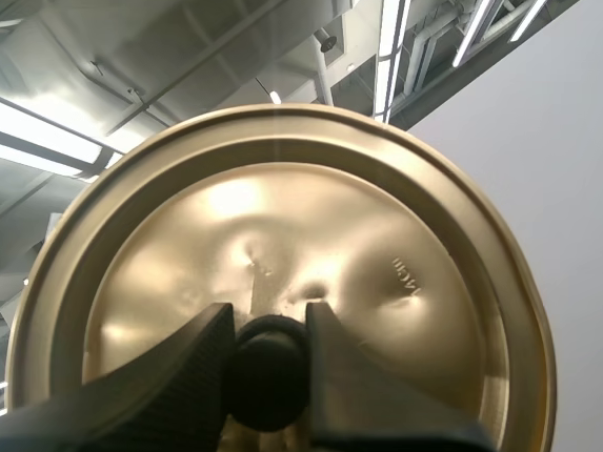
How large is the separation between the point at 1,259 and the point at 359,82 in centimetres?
169.9

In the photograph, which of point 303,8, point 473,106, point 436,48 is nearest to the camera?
point 473,106

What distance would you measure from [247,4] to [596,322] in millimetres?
1094

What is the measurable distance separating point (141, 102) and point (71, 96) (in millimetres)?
181

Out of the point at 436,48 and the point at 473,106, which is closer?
the point at 473,106

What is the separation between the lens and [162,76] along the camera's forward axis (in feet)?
3.782

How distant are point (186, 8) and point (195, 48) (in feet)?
0.409

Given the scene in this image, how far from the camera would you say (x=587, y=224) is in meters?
0.297

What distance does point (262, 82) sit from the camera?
1508mm

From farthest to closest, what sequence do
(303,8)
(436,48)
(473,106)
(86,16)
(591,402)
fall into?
(436,48)
(303,8)
(86,16)
(473,106)
(591,402)

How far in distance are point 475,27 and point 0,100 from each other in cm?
165.3

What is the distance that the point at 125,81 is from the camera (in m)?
1.111

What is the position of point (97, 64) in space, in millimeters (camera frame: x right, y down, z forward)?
(-517, -410, 1040)

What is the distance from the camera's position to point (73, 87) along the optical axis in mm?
1069

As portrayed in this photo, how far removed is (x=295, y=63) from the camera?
1498mm

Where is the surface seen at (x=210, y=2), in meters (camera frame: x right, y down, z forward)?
(-0.229, -0.567, 1.029)

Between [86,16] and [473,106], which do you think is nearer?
[473,106]

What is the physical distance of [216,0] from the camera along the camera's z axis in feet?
3.381

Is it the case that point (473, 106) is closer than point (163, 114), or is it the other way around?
point (473, 106)

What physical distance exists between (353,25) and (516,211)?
143.3 cm

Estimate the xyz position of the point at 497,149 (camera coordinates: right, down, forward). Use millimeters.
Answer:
(158, -62, 324)

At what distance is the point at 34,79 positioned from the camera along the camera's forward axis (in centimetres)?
101.8

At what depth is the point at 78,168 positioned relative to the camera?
1095 millimetres
